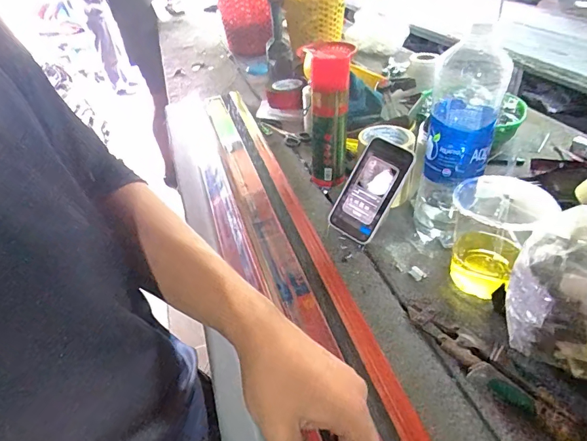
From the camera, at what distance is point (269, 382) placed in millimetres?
297

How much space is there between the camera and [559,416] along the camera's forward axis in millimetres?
389

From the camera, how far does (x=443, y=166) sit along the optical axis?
0.53 m

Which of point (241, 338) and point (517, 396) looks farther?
point (517, 396)

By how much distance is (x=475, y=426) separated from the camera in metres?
0.41

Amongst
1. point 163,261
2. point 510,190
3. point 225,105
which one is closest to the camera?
point 163,261

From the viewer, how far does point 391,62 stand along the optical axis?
1.23 metres

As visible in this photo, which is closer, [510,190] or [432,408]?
[432,408]

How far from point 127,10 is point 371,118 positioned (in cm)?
140.2

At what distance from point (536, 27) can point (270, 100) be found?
1520 mm

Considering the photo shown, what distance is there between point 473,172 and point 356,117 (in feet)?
1.28

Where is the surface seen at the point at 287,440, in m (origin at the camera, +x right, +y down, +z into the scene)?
(-0.005, 0.160, 0.291)

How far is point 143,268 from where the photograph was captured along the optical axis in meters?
0.37

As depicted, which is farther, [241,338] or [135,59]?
[135,59]

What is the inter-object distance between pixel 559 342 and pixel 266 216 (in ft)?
1.44

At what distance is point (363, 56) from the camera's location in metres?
1.31

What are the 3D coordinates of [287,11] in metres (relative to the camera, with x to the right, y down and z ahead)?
(-0.020, -0.678, 1.303)

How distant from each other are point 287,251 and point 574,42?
194.0 cm

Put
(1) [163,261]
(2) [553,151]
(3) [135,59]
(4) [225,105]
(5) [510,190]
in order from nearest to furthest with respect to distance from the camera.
(1) [163,261] → (5) [510,190] → (2) [553,151] → (4) [225,105] → (3) [135,59]

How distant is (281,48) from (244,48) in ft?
0.85

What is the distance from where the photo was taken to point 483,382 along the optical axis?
43.3cm

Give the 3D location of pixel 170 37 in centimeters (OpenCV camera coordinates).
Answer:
(-51.4, -76.6, 167.7)

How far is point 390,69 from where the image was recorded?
4.084 ft
